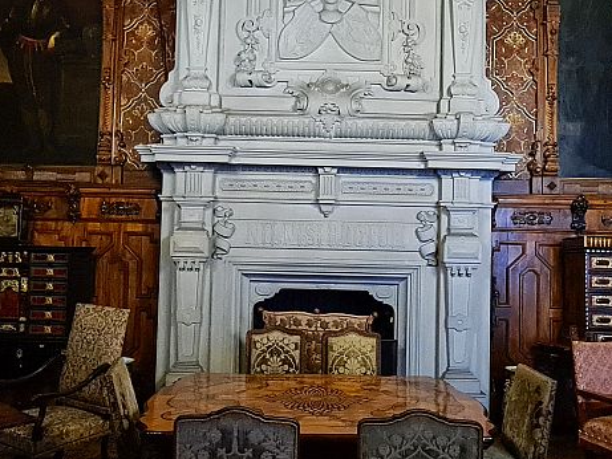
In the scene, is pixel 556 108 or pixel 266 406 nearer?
pixel 266 406

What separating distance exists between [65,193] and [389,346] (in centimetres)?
340

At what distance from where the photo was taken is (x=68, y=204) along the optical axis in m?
5.92

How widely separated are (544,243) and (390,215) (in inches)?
66.0

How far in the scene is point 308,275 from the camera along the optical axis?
17.4 ft

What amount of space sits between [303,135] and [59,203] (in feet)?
8.28

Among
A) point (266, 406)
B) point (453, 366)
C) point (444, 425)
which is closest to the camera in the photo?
point (444, 425)

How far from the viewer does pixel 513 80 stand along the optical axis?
19.5ft

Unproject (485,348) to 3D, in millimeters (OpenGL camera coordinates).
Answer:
(1535, -1015, -5231)

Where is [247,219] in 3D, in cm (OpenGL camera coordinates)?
(-50, 9, -527)

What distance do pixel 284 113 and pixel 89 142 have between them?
2.04 m

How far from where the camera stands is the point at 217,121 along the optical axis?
5.14m

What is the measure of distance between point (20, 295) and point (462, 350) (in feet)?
12.7

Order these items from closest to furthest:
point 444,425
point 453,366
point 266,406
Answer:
point 444,425
point 266,406
point 453,366

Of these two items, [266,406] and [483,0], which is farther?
[483,0]

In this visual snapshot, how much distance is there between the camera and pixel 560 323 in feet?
19.0

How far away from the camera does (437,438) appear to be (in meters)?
2.08

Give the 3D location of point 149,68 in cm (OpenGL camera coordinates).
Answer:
(-153, 158, -598)

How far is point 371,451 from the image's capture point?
2.10 metres

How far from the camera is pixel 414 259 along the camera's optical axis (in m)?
5.24

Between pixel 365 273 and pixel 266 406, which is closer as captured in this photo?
pixel 266 406

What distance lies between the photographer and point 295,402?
126 inches

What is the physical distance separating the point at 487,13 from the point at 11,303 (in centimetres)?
522
